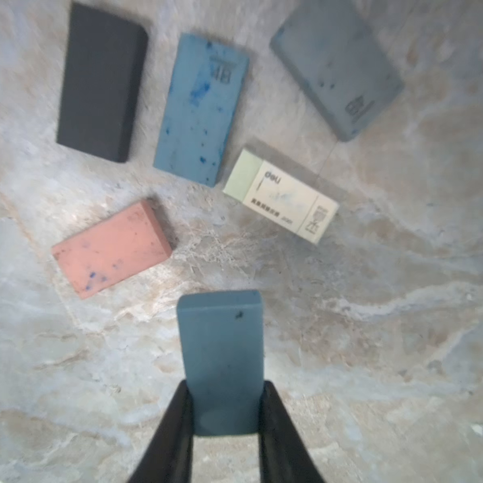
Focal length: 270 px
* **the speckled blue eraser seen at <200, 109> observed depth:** 9.8 centimetres
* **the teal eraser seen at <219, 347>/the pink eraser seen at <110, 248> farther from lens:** the pink eraser
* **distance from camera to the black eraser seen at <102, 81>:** 9.6 centimetres
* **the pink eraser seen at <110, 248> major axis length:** 4.6 centimetres
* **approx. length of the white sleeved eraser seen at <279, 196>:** 4.2 centimetres
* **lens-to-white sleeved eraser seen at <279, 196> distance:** 10.2 centimetres
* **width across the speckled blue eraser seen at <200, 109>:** 2.5 centimetres
